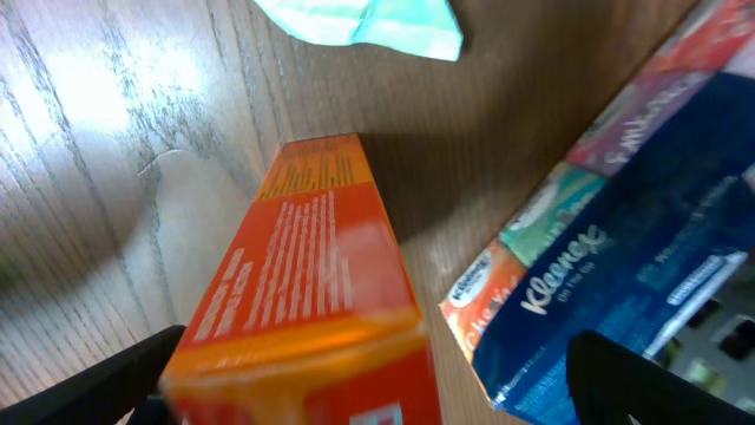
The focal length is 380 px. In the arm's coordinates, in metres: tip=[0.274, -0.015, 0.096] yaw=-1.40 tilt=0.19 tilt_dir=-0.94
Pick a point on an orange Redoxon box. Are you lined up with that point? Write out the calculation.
Orange Redoxon box: pixel (302, 352)
Where the gripper would land: (342, 200)
Gap right in the image ~ -0.016 m
Gap up in the image ~ 0.028 m, after correcting for the viewing angle (in raw pixels, the point is below the landing spot)
Image right, in the arm's axes = (cos(yaw), sin(yaw)) = (cos(-1.40), sin(-1.40)) = (0.170, -0.985)
Image up, in the arm's axes = (-sin(yaw), cos(yaw)) = (0.985, 0.170)
Move = gap right * image right + gap up * image up = -0.016 * (0.170, -0.985) + 0.028 * (0.985, 0.170) = (0.025, 0.021) m
New position = tip + move = (0.274, -0.015) + (0.025, 0.021) = (0.299, 0.006) m
Distance to move = sqrt(0.025**2 + 0.021**2) = 0.033 m
Lined up (within 0.02 m)? 0.033 >= 0.02, so no
